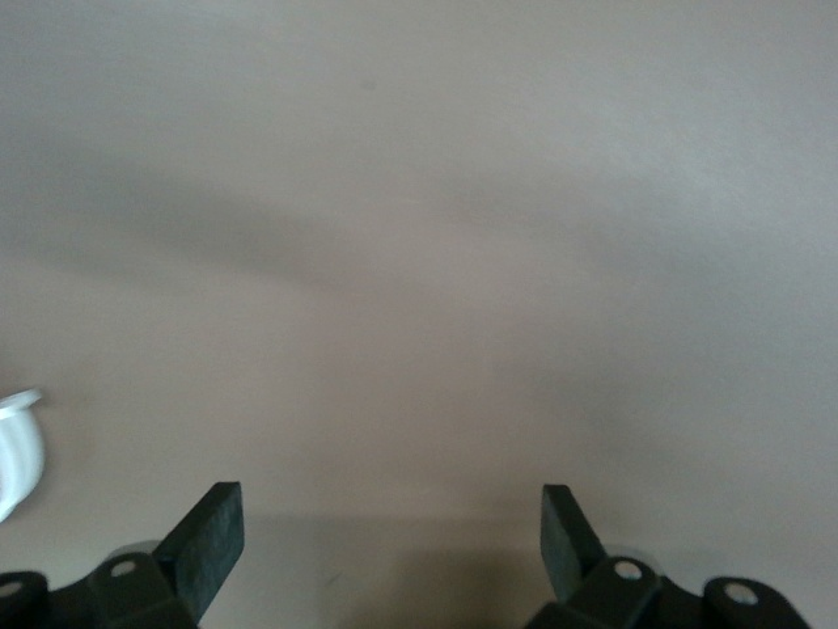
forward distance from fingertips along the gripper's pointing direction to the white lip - 0.18 m
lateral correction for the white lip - Left
